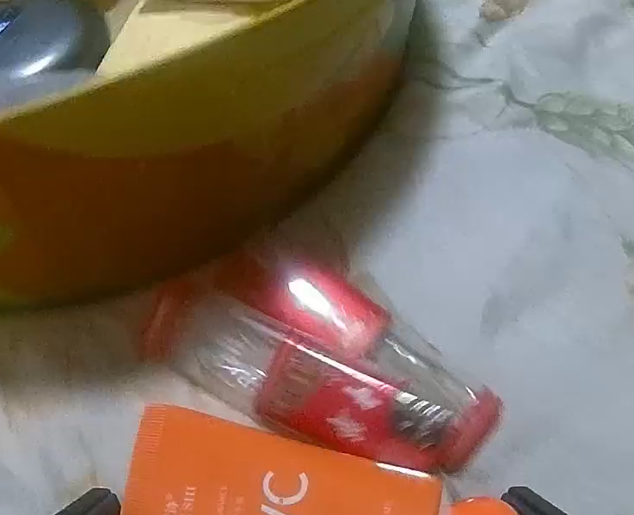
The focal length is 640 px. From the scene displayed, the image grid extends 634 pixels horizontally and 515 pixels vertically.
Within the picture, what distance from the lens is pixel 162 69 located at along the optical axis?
0.116 meters

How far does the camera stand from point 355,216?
0.192 metres

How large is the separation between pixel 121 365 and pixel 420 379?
80mm

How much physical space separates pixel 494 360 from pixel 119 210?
105 mm

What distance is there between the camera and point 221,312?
0.168 meters

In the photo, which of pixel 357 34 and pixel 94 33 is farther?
pixel 94 33

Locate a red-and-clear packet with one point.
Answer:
[327, 377]

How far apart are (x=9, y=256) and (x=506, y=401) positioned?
0.135m

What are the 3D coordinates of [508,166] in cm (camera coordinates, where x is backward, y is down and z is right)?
(-20.2, -3.1, 6.2)

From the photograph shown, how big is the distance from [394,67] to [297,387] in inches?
4.12

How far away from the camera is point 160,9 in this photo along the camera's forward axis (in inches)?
7.79

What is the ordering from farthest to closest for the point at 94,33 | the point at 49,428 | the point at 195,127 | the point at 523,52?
the point at 523,52 > the point at 94,33 > the point at 49,428 > the point at 195,127

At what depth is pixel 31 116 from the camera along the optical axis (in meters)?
0.110

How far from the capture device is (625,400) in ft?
0.535

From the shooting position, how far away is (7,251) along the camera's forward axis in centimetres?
14.6

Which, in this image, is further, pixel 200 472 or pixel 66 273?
pixel 66 273

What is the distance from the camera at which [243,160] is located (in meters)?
0.155

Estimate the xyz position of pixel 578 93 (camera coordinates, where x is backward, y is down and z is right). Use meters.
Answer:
(-0.222, -0.064, 0.097)
